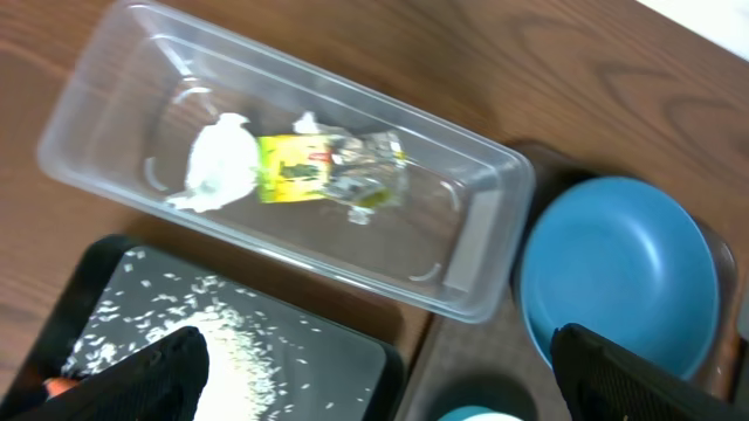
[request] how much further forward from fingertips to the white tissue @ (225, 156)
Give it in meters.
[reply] Around 0.226 meters to go.
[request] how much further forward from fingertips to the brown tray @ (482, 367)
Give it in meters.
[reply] Around 0.191 meters to go.
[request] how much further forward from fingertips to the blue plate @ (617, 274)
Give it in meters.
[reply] Around 0.256 meters to go.
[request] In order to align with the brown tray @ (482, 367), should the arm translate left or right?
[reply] Hmm, right.
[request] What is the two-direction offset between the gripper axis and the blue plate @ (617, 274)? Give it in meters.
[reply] Go 0.252 meters to the right and 0.161 meters down.
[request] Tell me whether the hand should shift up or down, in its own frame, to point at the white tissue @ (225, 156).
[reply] Shift down.
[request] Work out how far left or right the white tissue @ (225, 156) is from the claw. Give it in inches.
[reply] About 4.9 inches to the left, I think.
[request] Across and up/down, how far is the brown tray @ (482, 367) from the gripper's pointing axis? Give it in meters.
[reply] To line the gripper up with the brown tray @ (482, 367) in its own frame, it should move 0.102 meters to the right and 0.225 meters down.
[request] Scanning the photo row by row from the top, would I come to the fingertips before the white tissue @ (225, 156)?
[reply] No.
